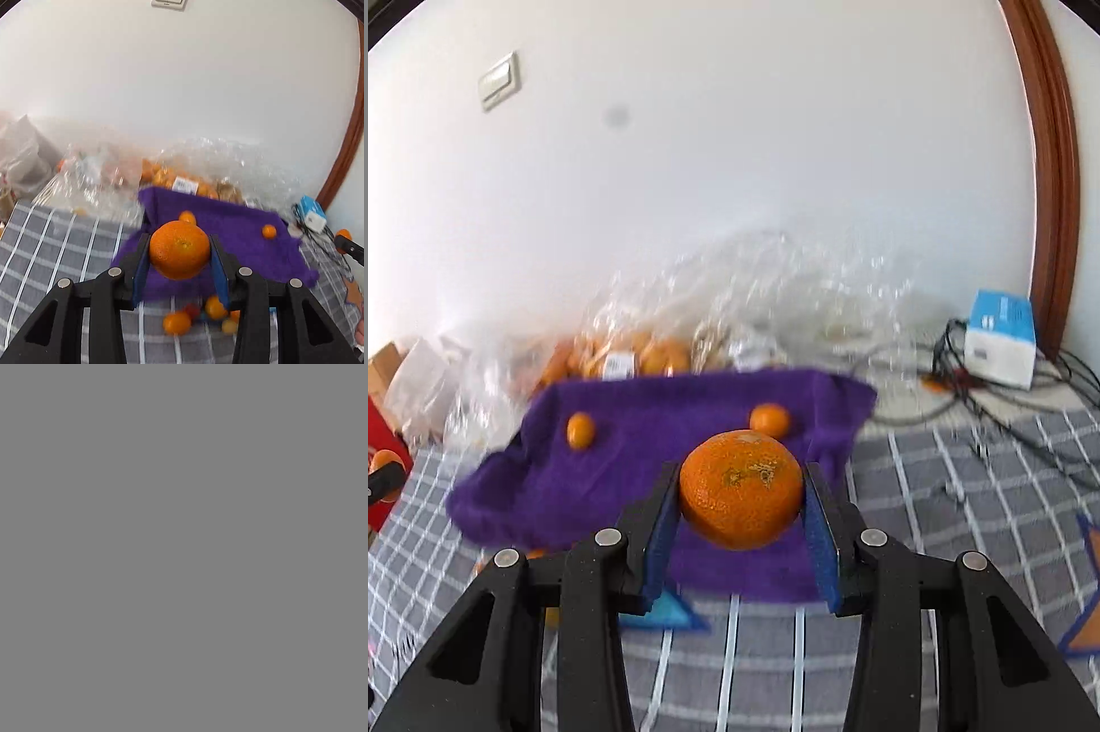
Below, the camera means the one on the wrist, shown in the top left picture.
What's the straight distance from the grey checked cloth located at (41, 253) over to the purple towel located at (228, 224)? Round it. Close to 36 cm.
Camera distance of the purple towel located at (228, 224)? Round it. About 37 cm.
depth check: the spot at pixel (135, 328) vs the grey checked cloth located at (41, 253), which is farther The grey checked cloth located at (41, 253), it's more distant.
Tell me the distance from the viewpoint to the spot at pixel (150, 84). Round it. The spot at pixel (150, 84) sits about 40 cm away.
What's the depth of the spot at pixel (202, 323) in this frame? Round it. Around 17 cm.
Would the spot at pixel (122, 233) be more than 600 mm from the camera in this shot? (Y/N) N
